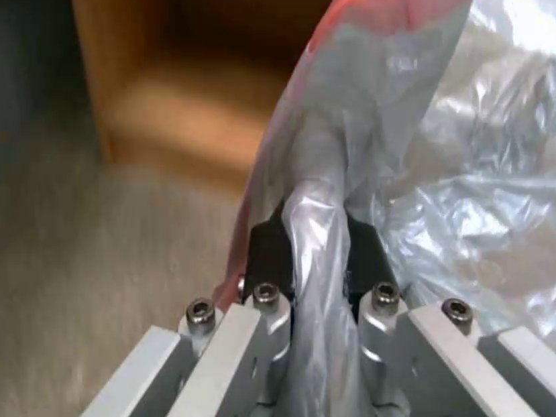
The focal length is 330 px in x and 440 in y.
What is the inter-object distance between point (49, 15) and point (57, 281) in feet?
1.04

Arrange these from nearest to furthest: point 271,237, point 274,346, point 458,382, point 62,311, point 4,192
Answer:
point 458,382 < point 274,346 < point 271,237 < point 62,311 < point 4,192

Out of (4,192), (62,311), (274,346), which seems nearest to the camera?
(274,346)

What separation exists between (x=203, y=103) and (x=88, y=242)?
211 mm

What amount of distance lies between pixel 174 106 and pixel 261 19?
0.769 feet

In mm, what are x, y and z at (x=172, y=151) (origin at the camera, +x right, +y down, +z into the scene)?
(-145, -59, 445)

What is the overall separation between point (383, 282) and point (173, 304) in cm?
32.8

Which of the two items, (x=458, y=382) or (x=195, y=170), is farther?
(x=195, y=170)

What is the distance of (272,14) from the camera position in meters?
0.60

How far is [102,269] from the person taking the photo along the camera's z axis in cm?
38.9

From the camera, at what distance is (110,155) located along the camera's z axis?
463 millimetres

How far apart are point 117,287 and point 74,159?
0.596ft

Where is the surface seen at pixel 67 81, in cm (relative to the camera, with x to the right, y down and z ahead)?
(-34.9, -15.8, 53.6)

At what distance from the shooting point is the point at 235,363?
2.85 inches

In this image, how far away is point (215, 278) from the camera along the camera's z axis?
0.41 m

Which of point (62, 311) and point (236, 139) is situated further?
point (236, 139)

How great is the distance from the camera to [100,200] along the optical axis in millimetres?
438

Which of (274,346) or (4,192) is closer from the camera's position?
(274,346)

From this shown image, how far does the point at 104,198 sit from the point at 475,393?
0.47 metres

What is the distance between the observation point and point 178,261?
1.346 ft

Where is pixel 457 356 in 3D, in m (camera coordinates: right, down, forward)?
(0.038, 0.024, 0.070)

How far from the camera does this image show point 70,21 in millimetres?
534

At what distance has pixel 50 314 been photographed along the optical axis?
1.159 ft
